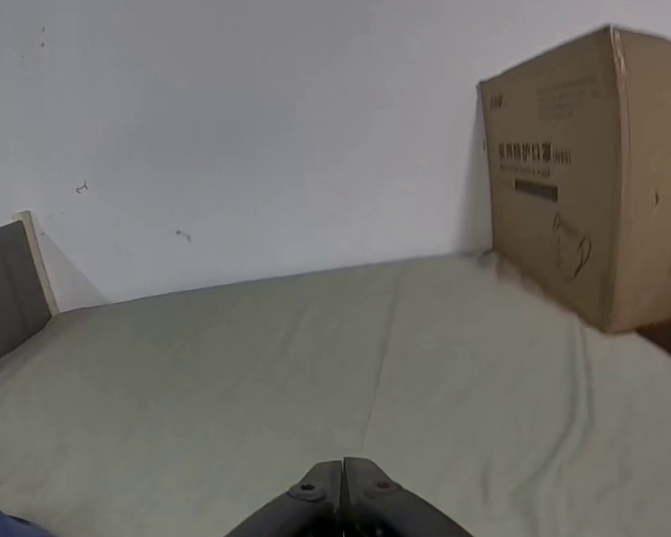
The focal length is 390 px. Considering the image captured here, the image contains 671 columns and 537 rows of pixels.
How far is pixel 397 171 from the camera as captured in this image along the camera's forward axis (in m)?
1.075

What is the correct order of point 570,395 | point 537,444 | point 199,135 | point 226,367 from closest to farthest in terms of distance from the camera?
point 537,444
point 570,395
point 226,367
point 199,135

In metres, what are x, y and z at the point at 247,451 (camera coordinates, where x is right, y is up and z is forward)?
(-0.109, -0.221, 0.427)

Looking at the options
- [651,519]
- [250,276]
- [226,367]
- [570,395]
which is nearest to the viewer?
[651,519]

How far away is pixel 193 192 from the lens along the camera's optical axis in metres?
1.098

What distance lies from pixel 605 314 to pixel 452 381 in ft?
1.024

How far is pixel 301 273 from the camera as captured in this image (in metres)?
1.127

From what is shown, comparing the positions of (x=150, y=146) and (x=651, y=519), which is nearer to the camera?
(x=651, y=519)

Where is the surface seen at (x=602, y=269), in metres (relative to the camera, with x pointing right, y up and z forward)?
(0.452, 0.006, 0.554)

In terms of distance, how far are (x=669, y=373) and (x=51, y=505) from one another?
0.857 metres

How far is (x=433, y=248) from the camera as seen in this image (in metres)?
1.135

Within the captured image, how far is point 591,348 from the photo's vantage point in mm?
515

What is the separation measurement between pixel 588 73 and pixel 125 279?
1354 millimetres

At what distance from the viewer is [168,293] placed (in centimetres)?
115.0

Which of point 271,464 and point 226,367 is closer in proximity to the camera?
point 271,464

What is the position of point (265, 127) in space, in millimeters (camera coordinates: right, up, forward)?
(-200, 401, 1045)

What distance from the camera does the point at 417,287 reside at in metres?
0.882

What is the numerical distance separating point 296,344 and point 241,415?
0.209m

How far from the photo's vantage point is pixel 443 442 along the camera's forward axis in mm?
398

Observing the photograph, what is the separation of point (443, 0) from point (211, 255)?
1.029 metres

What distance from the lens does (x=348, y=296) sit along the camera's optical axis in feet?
2.932

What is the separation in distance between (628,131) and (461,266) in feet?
1.914

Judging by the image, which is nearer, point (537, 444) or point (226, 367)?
point (537, 444)
